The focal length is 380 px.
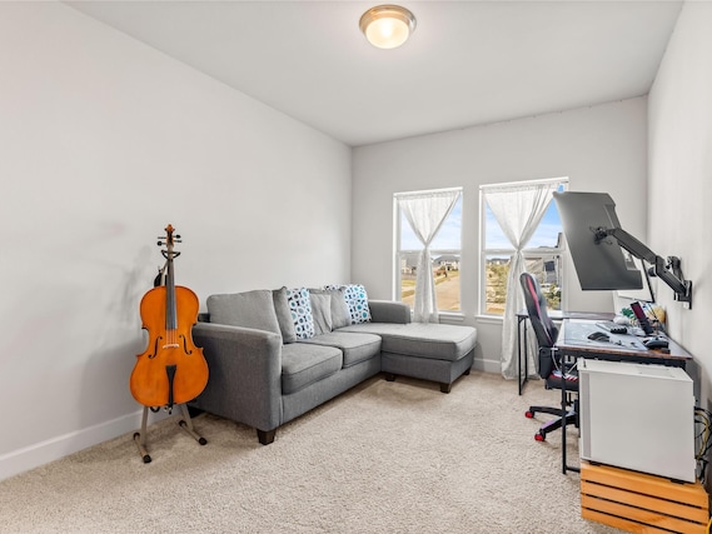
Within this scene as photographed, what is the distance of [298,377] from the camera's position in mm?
2595

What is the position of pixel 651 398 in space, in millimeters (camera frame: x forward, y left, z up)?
(1635, -1327, -590)

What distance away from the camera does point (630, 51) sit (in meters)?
2.65

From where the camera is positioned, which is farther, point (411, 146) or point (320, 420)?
point (411, 146)

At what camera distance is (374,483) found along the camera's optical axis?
2.01 metres

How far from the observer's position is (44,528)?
171cm

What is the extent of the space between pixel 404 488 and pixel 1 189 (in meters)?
2.68

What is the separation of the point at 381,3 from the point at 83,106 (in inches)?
76.4

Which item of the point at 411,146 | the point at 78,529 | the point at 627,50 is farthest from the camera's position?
the point at 411,146

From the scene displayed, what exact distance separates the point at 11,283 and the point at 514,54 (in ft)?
11.5

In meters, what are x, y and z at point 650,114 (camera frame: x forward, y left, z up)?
(3.17, -2.56, 1.33)

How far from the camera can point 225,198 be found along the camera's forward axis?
3.33 metres

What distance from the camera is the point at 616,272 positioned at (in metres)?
1.96

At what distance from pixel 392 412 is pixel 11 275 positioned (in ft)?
8.39

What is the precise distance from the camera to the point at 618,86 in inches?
124

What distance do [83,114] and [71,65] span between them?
0.28 metres

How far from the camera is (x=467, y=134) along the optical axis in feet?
13.7

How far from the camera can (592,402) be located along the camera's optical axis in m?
1.75

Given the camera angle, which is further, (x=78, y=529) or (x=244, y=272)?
(x=244, y=272)

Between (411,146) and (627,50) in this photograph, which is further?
(411,146)

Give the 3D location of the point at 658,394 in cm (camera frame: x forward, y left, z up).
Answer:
(163, -135, -57)

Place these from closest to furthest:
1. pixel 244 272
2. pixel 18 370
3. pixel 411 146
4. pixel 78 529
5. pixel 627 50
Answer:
pixel 78 529 → pixel 18 370 → pixel 627 50 → pixel 244 272 → pixel 411 146

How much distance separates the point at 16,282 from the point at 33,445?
937mm
